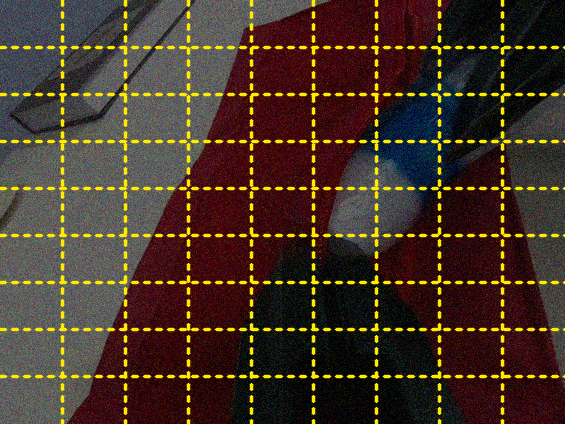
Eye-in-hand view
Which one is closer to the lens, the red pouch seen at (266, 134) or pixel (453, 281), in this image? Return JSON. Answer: {"result": "pixel (453, 281)"}
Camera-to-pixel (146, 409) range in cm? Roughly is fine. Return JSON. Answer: {"result_cm": 10}
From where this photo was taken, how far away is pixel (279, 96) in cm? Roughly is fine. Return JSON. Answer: {"result_cm": 18}
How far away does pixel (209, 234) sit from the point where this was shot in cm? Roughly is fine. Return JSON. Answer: {"result_cm": 13}
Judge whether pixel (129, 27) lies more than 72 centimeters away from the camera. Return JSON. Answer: {"result": false}
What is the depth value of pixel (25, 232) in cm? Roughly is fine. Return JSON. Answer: {"result_cm": 29}
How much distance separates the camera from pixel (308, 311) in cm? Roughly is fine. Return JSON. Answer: {"result_cm": 6}
